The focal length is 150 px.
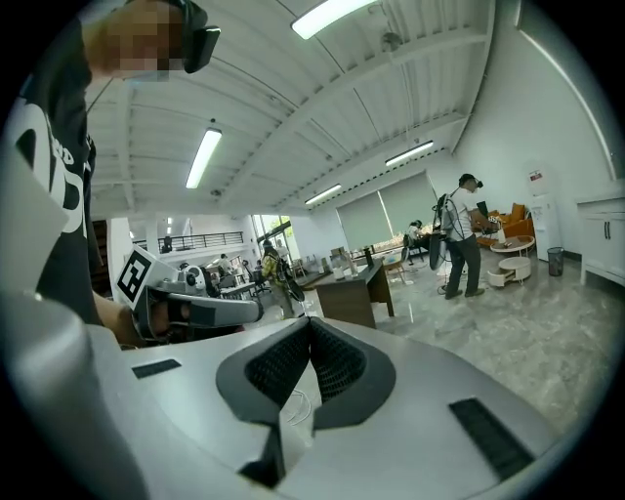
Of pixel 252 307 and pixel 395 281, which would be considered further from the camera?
pixel 395 281

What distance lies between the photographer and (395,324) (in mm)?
1429

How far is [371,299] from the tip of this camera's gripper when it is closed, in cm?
192.8

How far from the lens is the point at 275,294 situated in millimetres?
2581

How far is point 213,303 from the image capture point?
13.8cm

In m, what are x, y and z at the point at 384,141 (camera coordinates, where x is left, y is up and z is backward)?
(-1.585, 2.335, -2.653)

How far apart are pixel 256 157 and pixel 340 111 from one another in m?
1.51

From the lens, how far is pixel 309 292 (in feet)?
13.75

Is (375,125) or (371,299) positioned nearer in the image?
(371,299)

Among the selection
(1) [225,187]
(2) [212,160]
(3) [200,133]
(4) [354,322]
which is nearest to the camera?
(4) [354,322]

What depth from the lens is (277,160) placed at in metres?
2.57

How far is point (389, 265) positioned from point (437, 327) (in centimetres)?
164.6

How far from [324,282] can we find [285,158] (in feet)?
8.17

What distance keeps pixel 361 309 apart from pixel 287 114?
247.7 cm

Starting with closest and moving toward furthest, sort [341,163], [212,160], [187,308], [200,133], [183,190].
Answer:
[187,308] → [200,133] → [212,160] → [183,190] → [341,163]

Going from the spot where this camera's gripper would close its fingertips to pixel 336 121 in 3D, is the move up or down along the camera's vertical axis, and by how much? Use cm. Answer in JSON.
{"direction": "up", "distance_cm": 208.0}

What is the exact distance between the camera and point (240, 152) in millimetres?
2046

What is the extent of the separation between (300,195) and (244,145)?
2377 millimetres

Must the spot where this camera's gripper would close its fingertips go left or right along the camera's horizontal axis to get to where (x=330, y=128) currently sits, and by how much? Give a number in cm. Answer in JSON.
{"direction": "right", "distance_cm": 31.1}

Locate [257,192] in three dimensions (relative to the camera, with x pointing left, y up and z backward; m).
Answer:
(1.408, 1.379, -3.514)

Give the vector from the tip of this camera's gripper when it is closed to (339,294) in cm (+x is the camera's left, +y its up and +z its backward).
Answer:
(-23.1, -34.5, -107.6)

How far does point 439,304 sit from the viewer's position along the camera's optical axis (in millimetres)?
1406

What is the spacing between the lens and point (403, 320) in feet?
4.72

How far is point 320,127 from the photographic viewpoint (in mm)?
2017

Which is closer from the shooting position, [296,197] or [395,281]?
[395,281]

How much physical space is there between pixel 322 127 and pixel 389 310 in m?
2.88

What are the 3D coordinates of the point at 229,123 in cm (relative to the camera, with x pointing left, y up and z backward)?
(107.6, 161.0, -143.6)
